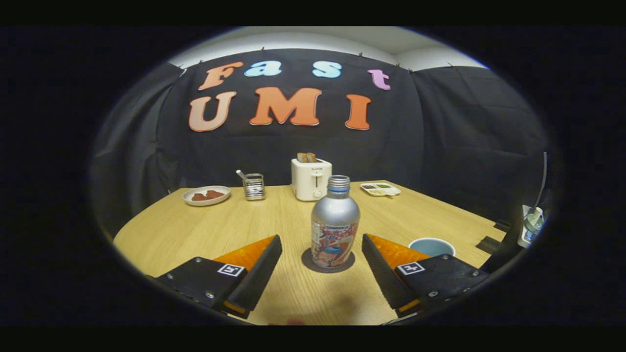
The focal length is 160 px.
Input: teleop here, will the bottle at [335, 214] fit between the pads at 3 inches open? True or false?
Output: True.
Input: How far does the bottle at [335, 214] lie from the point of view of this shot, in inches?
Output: It's 7.4 inches away.
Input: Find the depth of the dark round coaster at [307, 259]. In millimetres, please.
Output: Estimated at 248 millimetres.
